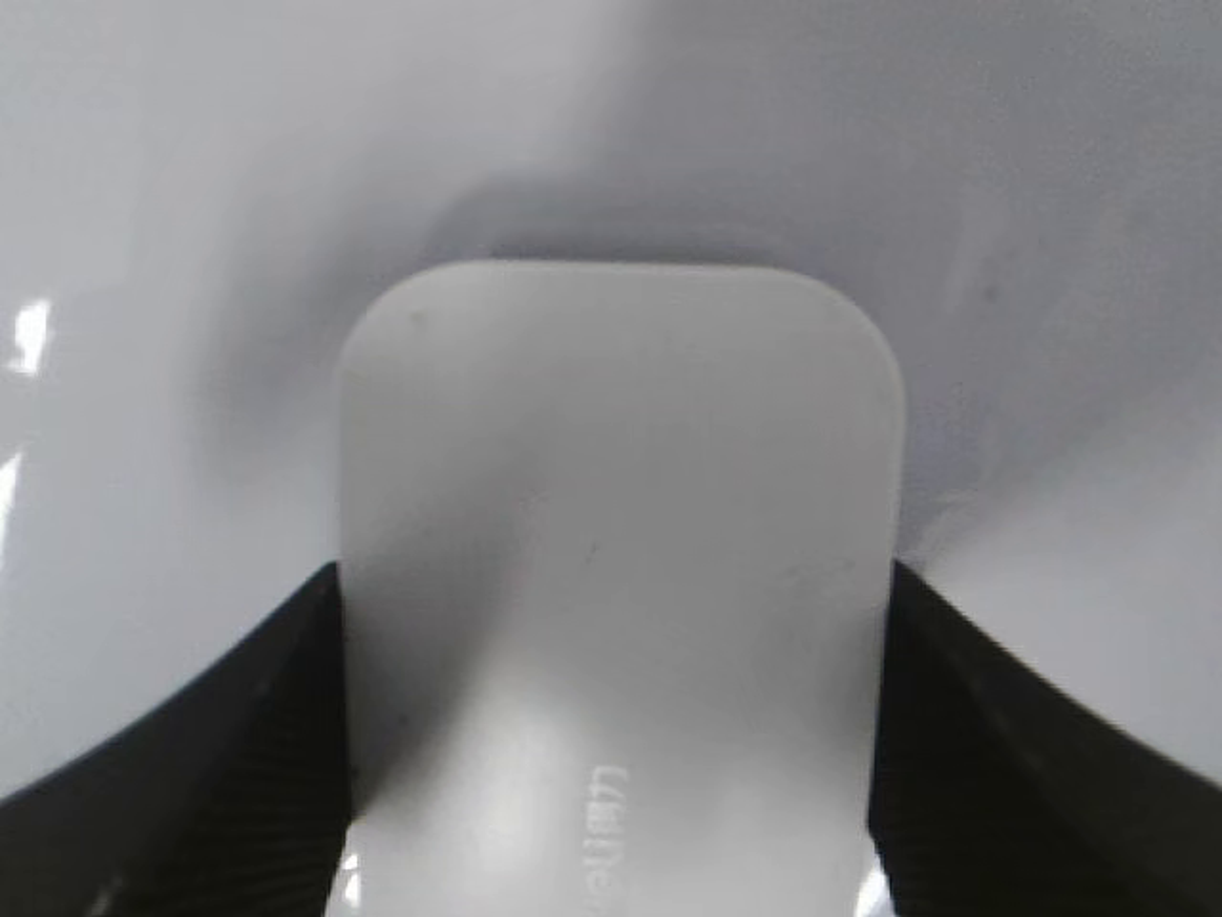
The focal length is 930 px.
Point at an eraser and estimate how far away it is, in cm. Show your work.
Location: (611, 554)
Opposite edges: (342, 586), (886, 596)
Size in the image = sqrt((886 - 342)^2 + (596 - 586)^2) = 544 px
Physical size: about 6.1 cm
Distance = focal length * physical size / size in the image = 930 * 6.1 / 544 = 10.4 cm
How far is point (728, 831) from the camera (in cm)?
10.5
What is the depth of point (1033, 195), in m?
0.121
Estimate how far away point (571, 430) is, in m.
0.099
